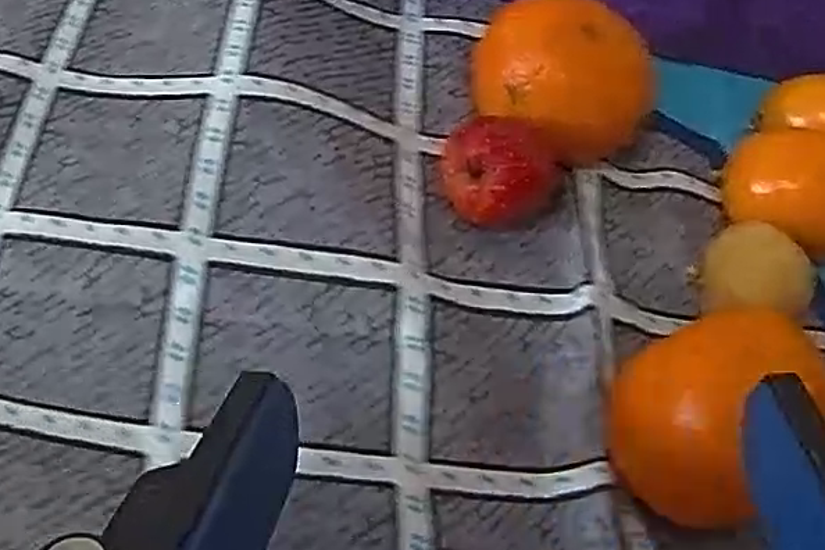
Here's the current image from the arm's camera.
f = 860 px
Operator: Measuring each object's horizontal distance from the right edge of the image, which is closer, the small red fruit @ (502, 172) or the large orange @ (678, 397)?
Options: the small red fruit | the large orange
Robot: the large orange
Operator: After swapping the small red fruit @ (502, 172) with the large orange @ (678, 397), is the small red fruit @ (502, 172) on the right or left side of the large orange @ (678, 397), as seen by the camera?
Options: right | left
Robot: right
Operator: Which of the large orange @ (678, 397) or the small red fruit @ (502, 172) leaves more empty space between itself and the bottom of the image?
Options: the small red fruit | the large orange
Robot: the small red fruit
